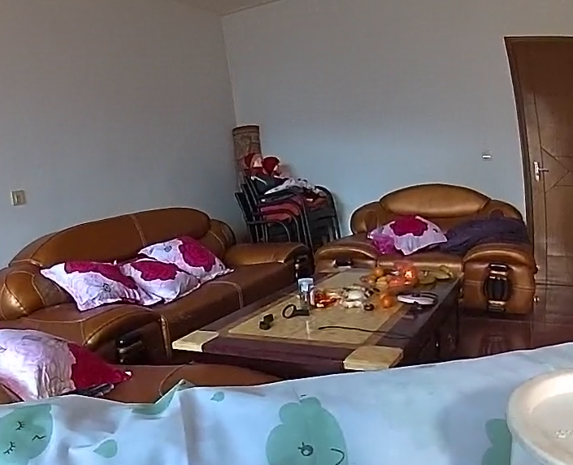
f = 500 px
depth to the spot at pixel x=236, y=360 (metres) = 1.53
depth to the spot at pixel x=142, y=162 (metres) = 3.63
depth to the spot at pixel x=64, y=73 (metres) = 3.04
